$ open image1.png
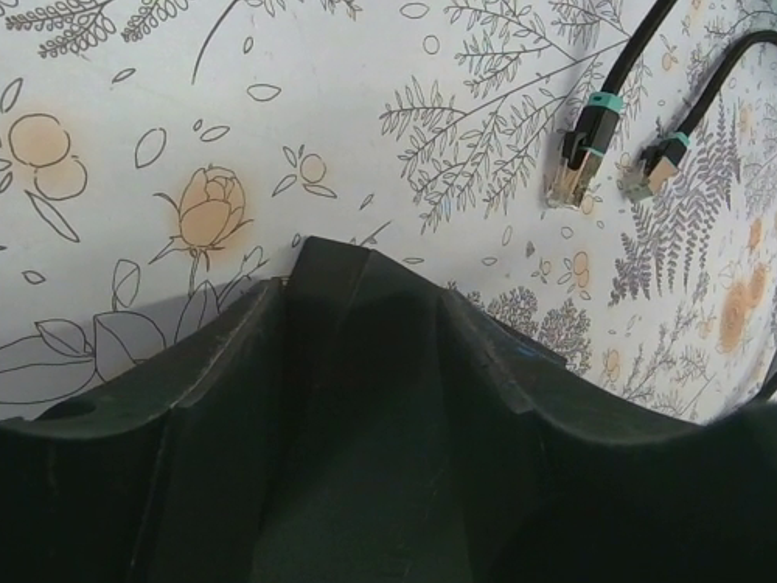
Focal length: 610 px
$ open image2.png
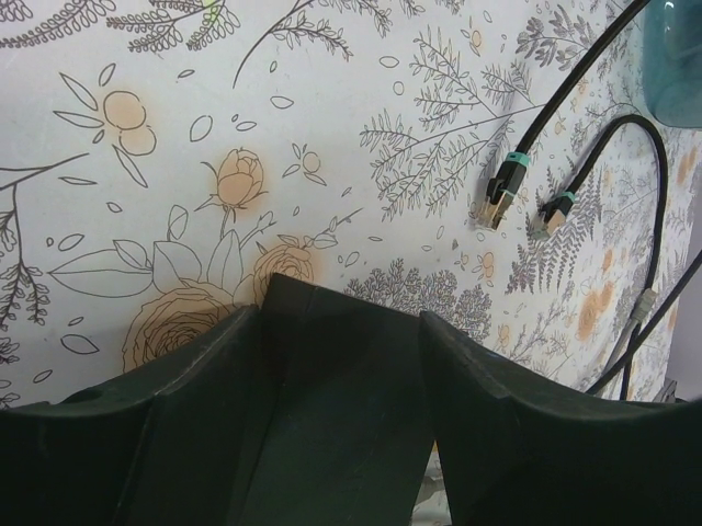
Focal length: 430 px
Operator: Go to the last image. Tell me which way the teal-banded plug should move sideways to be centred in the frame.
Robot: Left
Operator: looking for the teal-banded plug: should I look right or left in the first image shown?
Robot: Right
